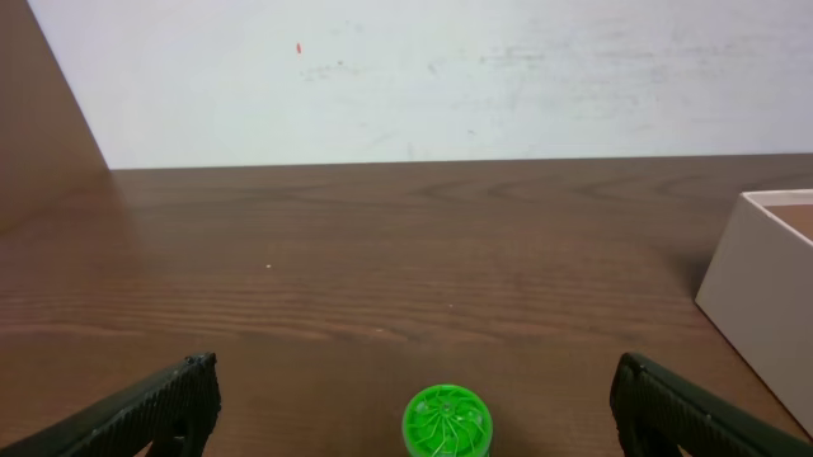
Relative to where the gripper currently aims, the green round disc lies 2.3 centimeters to the right and 12.8 centimeters down.
